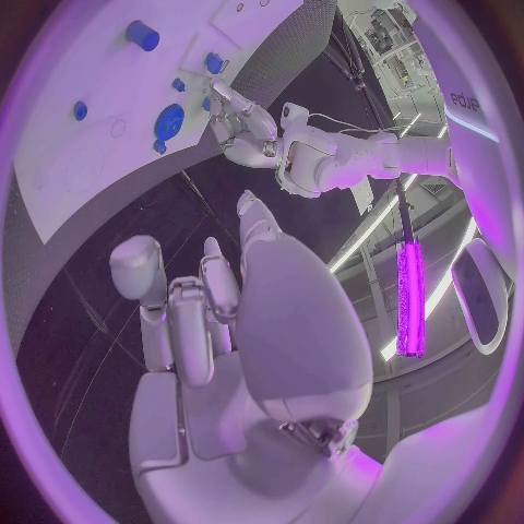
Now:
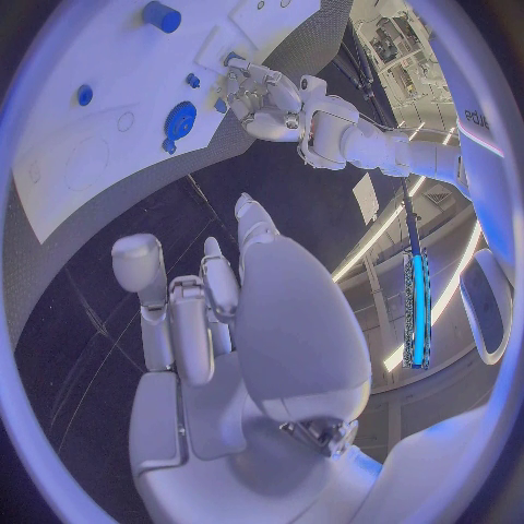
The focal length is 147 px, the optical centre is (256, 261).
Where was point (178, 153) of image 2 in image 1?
[169, 152]
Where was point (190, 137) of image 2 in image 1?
[180, 136]
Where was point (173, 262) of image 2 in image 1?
[170, 256]
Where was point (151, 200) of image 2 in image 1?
[146, 198]
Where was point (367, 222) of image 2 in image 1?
[362, 212]
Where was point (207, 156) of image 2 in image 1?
[198, 153]
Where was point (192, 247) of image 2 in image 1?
[189, 241]
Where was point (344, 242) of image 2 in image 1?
[339, 233]
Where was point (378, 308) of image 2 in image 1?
[375, 298]
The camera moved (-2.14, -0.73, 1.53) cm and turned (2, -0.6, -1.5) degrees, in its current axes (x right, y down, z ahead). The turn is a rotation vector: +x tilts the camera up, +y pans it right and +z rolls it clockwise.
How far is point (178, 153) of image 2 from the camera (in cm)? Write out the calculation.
Match in image 1: (169, 152)
Lens distortion: too large to triangulate
Depth by eye ~ 26.9 cm
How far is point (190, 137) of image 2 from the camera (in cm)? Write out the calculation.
Match in image 1: (180, 136)
Lens distortion: too large to triangulate
Depth by eye ~ 25.9 cm
